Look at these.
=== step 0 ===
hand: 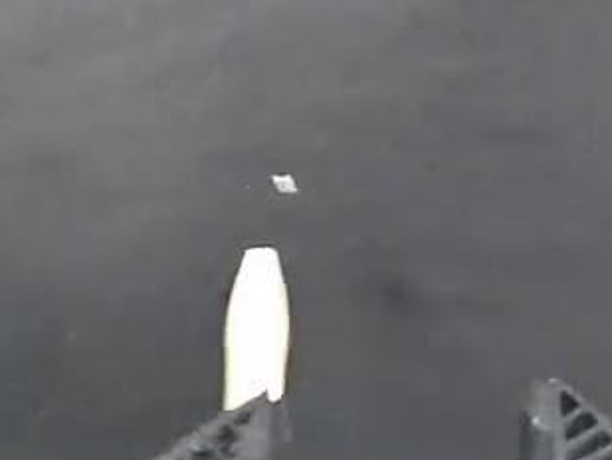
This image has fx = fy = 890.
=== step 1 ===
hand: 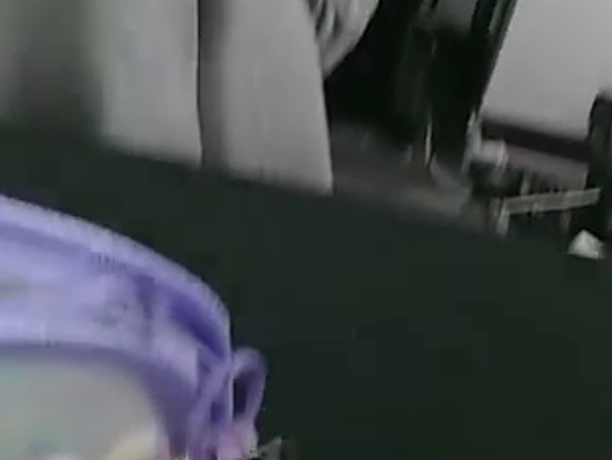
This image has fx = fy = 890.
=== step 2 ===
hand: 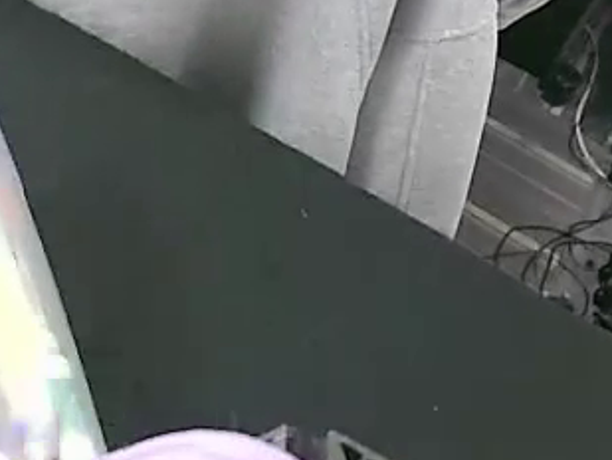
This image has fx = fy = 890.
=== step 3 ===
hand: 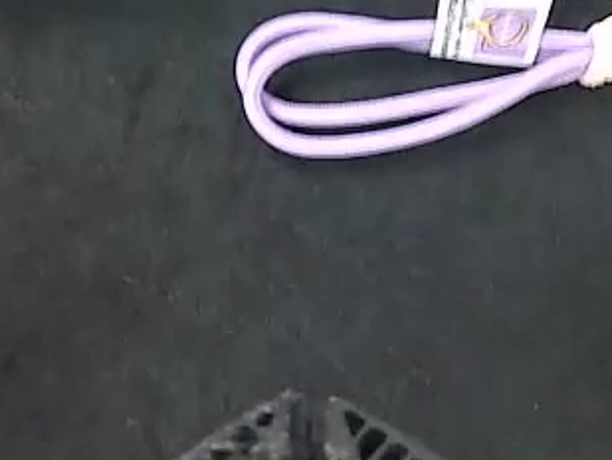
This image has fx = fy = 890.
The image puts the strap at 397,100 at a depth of twenty-five centimetres.
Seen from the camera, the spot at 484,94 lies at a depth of twenty-five centimetres.
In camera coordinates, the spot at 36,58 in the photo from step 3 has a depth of twenty-six centimetres.
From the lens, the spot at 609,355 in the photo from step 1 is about forty-three centimetres away.
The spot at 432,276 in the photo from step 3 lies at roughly twenty-five centimetres from the camera.
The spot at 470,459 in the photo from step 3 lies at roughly twenty-four centimetres from the camera.
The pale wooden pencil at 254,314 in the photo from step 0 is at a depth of eighteen centimetres.
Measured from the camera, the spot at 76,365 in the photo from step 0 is seventeen centimetres away.
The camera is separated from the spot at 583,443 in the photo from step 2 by forty-five centimetres.
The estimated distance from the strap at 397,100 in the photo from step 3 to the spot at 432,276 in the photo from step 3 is five centimetres.
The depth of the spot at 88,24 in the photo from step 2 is fifty-eight centimetres.
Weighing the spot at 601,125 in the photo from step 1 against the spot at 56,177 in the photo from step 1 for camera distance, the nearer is the spot at 56,177 in the photo from step 1.
